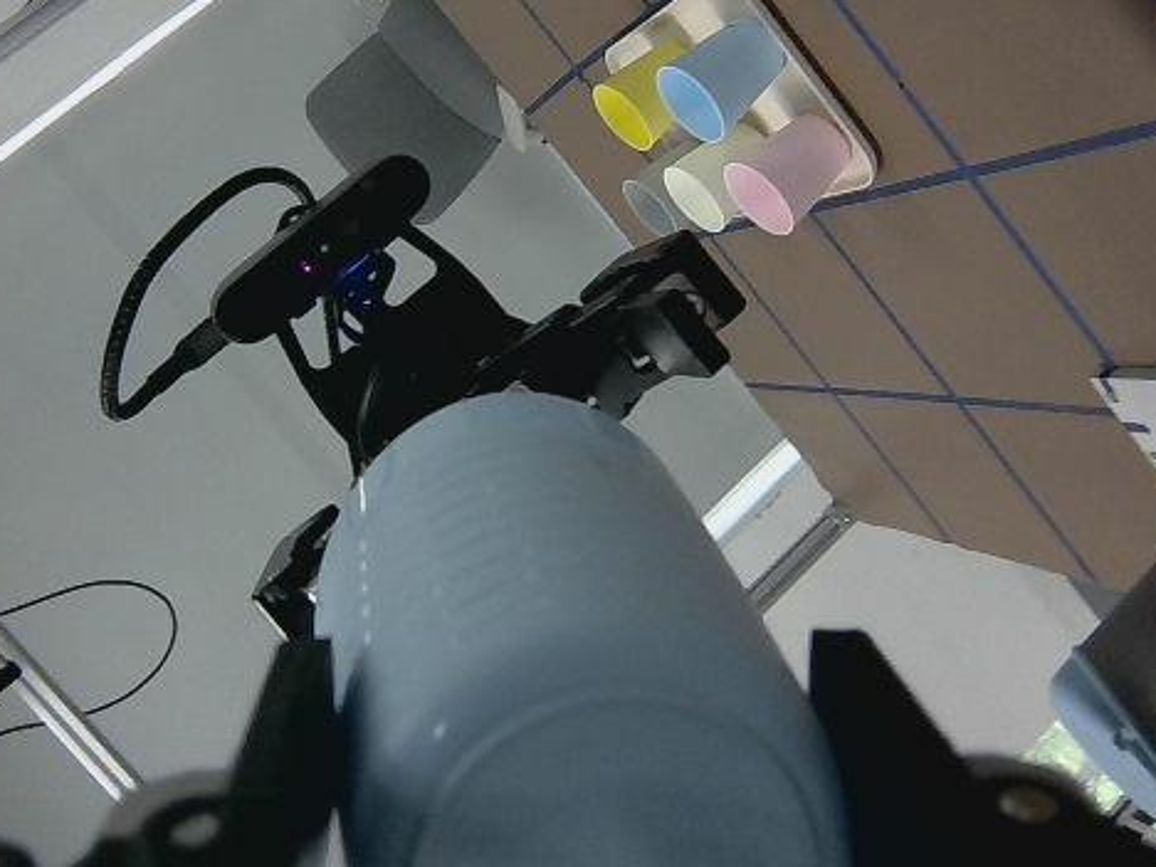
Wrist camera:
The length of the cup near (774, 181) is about 10.0cm.
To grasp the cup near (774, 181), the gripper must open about 6.2cm.
